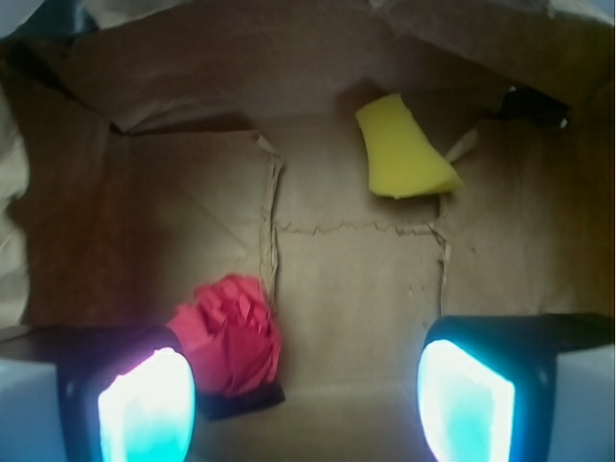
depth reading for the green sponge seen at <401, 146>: 0.167 m.
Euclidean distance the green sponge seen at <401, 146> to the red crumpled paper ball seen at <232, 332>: 0.126 m.
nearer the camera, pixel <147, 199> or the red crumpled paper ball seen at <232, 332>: The red crumpled paper ball seen at <232, 332>.
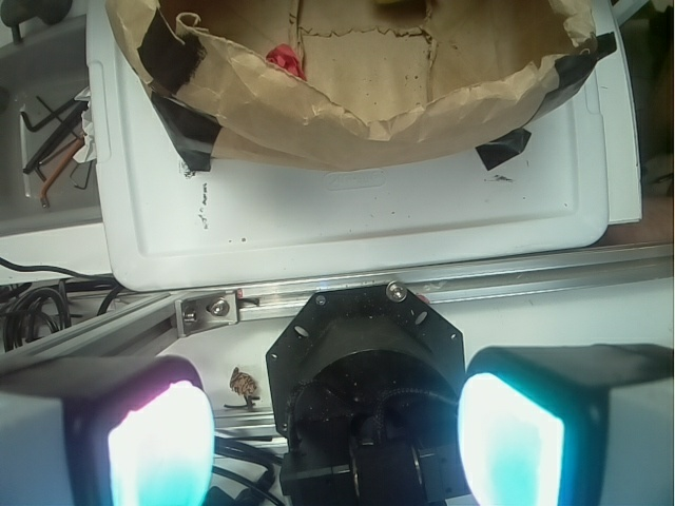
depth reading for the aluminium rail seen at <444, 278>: 0.285 m.
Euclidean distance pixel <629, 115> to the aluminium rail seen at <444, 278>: 0.219 m.
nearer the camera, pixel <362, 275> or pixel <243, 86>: Pixel <243, 86>.
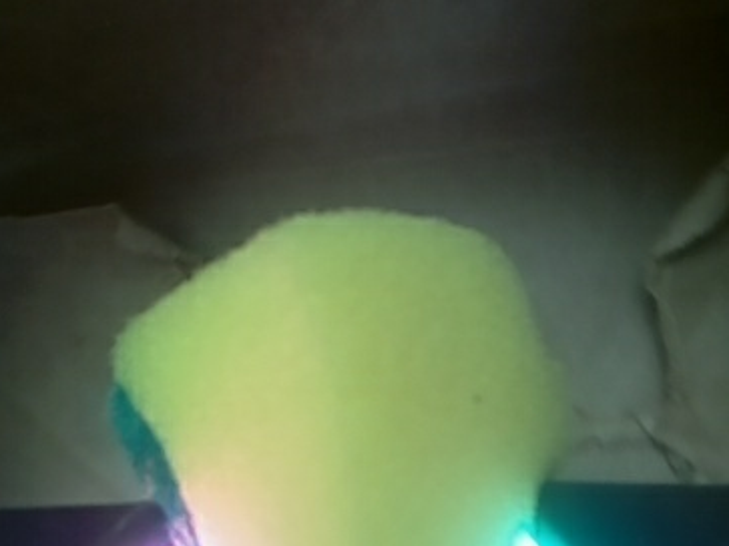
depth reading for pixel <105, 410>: 0.148 m.
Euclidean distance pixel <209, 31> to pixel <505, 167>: 0.068 m.
